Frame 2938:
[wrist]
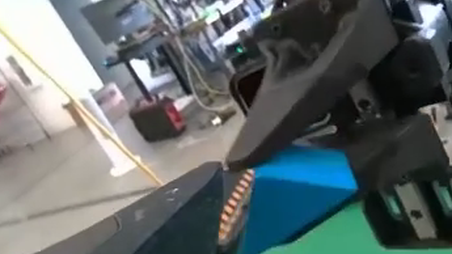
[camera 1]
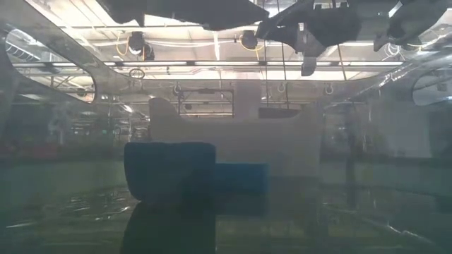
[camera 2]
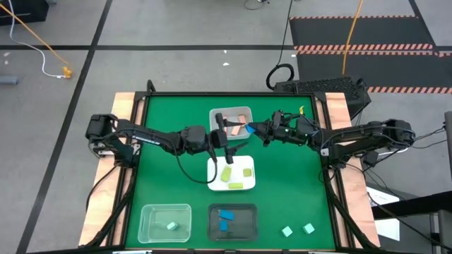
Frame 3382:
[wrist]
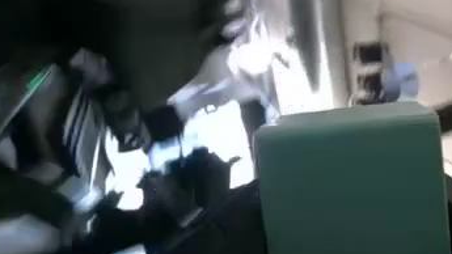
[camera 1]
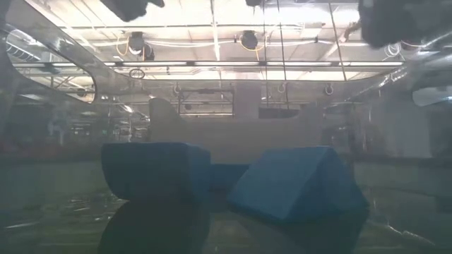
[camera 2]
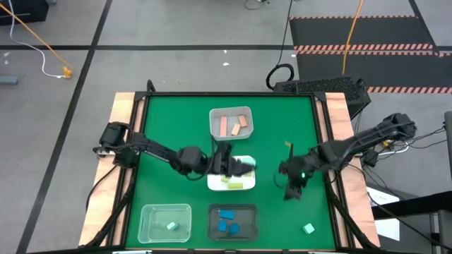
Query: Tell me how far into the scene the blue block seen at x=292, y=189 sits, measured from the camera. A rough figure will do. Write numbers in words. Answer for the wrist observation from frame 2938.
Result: One hundred fifteen millimetres
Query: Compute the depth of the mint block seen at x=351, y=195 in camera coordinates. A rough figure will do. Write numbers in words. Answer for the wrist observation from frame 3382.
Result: Seventy-three millimetres
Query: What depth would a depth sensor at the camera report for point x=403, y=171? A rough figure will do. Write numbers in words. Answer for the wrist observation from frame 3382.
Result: Seventy-one millimetres
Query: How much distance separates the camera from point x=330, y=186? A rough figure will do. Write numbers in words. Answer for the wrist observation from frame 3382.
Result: Seventy-four millimetres
